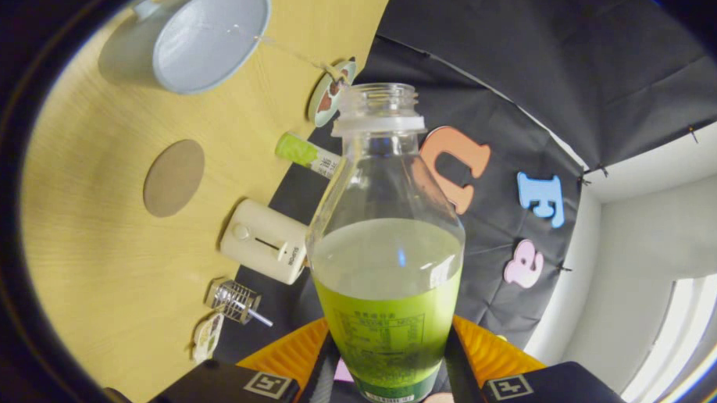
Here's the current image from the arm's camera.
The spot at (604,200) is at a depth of 1.357 m.
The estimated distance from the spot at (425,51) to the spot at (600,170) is 1.459 m.
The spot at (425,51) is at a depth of 0.838 m.
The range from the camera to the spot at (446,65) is 0.862 m.
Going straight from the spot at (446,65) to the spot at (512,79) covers 0.297 m.
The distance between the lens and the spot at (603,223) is 1.329 m.
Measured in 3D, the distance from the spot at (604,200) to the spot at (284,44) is 2.449 m.
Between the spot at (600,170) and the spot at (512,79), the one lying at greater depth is the spot at (600,170).
